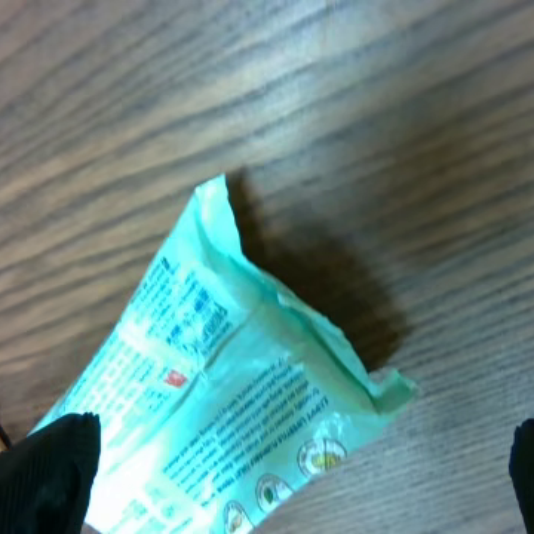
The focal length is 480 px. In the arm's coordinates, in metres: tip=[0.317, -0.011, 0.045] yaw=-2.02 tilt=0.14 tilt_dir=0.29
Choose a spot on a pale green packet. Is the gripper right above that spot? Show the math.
Pale green packet: pixel (227, 387)
Where the gripper would land: (317, 373)
Offset right in the picture ≈ -0.024 m
Offset up in the picture ≈ -0.008 m
Picture right, in the arm's axes = (cos(yaw), sin(yaw)) = (cos(-2.02), sin(-2.02)) = (-0.434, -0.901)
Picture up, in the arm's axes = (-sin(yaw), cos(yaw)) = (0.901, -0.434)
Move = offset right × picture right + offset up × picture up = -0.024 × (-0.434, -0.901) + (-0.008) × (0.901, -0.434) = (0.003, 0.025) m
Target = tip + move = (0.317, -0.011) + (0.003, 0.025) = (0.320, 0.014) m
Distance to move = √(0.003² + 0.025²) = 0.025 m
Lined up (within 0.02 m)? 0.025 ≥ 0.02, so no
